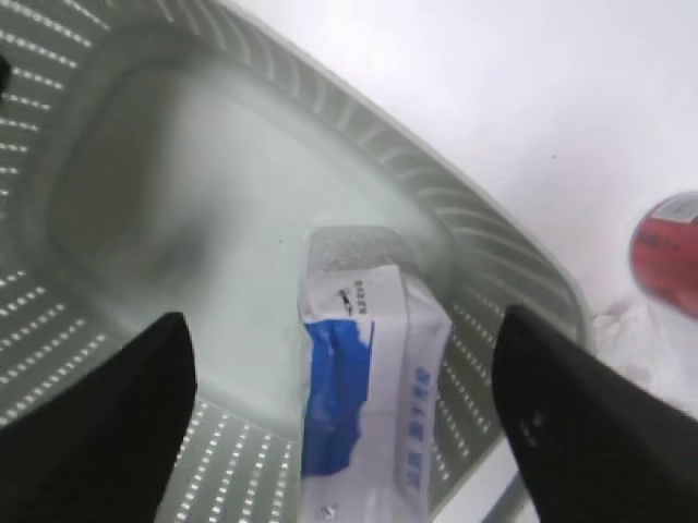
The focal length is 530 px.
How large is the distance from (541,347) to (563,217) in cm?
18.0

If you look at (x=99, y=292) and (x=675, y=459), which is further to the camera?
(x=99, y=292)

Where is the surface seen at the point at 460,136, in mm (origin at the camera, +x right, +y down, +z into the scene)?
(54, -51, 262)

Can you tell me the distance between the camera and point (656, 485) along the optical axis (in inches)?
2.60

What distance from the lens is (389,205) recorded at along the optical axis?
10.66 inches

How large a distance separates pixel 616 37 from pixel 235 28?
0.178 m

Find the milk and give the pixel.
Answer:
[371,381]

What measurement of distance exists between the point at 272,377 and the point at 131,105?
6.15 inches

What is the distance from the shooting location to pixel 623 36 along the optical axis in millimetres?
247

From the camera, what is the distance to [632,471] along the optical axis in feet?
0.234

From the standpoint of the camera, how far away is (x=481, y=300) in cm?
26.1

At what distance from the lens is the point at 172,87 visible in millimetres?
261

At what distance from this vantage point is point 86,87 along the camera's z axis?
245 millimetres

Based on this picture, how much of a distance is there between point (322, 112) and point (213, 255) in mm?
94

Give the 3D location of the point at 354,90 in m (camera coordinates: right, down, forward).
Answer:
(0.002, -0.074, 0.264)

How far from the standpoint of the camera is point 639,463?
0.070 m

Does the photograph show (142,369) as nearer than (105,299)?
Yes

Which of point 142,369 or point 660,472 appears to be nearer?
point 660,472
